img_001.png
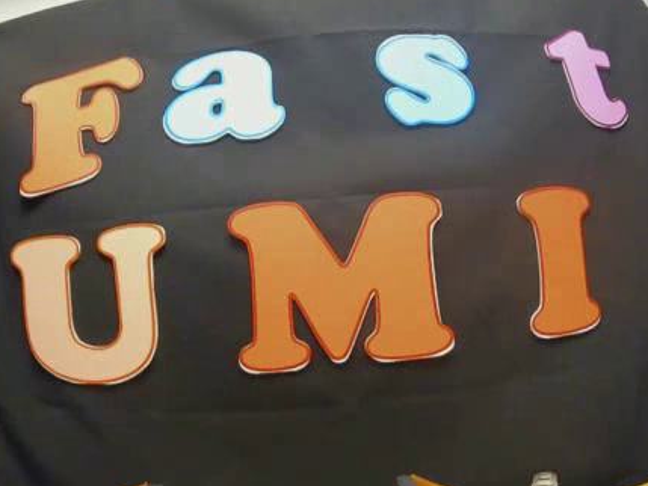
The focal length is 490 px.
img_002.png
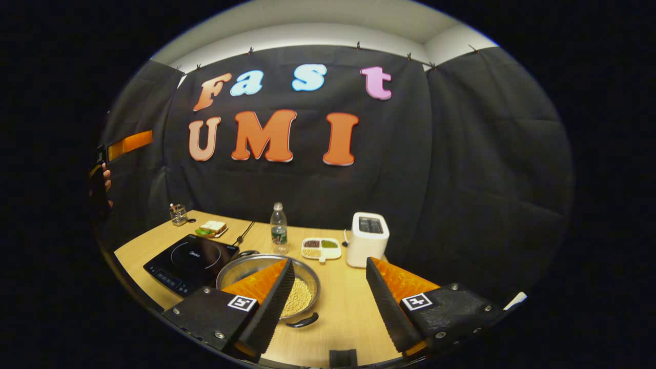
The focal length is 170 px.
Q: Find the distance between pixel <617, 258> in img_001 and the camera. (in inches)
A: 31.1
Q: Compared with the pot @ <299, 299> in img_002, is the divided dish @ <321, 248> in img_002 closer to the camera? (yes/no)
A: No.
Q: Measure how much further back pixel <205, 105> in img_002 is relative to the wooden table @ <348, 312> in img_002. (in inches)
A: 13.3
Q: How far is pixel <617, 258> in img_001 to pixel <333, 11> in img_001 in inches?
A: 34.2
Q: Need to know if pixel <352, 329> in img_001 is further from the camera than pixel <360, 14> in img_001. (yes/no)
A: No.
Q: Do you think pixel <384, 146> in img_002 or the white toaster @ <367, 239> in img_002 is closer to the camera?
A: white toaster @ <367, 239> in img_002
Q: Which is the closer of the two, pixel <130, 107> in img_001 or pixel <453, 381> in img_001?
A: pixel <453, 381> in img_001
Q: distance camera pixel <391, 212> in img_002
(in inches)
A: 34.8
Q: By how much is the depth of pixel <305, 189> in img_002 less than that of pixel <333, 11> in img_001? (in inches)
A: 6.9
